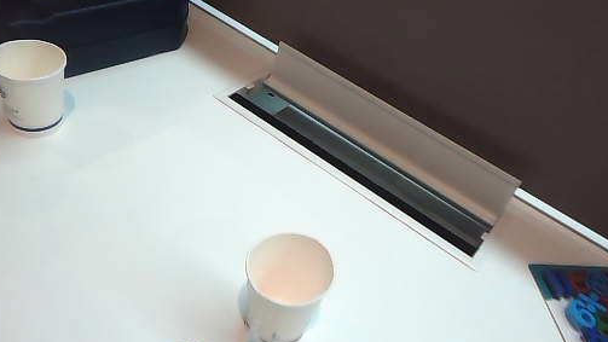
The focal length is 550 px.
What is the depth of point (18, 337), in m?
0.438
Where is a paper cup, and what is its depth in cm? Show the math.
Location: (27, 67)
Endpoints: (27, 40), (27, 132)
Size in pixels = 132 - 40 = 92 px
Real size: about 9.8 cm
Depth = focal length * real size / size in pixels = 550 * 9.8 / 92 = 58.6 cm
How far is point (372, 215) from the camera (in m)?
0.627
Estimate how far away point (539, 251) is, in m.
0.640
